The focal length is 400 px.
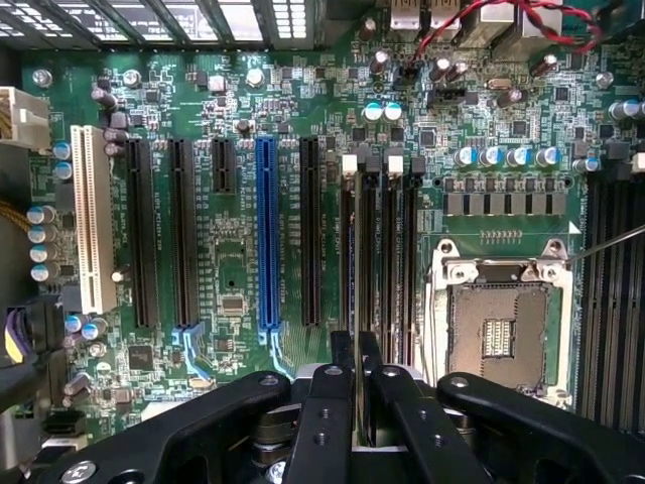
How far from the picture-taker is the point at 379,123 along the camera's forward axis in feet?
0.631

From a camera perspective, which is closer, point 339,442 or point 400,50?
point 339,442

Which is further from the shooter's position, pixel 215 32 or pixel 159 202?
pixel 159 202

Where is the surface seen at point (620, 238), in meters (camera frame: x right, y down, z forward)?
(0.126, -0.003, 0.165)

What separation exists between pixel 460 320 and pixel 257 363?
105 mm

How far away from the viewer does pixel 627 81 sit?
19.4cm

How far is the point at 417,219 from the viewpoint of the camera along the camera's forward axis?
0.197 m

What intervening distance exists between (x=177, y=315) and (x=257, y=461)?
0.102m

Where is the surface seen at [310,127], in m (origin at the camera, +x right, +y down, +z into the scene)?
(-0.005, -0.058, 0.192)

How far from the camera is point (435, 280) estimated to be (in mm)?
198

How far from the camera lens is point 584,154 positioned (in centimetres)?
19.4

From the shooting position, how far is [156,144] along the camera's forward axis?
7.50 inches

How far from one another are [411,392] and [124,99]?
18.1cm

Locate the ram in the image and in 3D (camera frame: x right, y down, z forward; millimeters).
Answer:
(358, 252), at (18, 3, 194)

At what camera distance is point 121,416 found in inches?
7.99

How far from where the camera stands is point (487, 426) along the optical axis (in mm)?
101

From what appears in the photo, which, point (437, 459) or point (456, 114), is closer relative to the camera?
point (437, 459)

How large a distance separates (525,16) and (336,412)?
0.558 feet
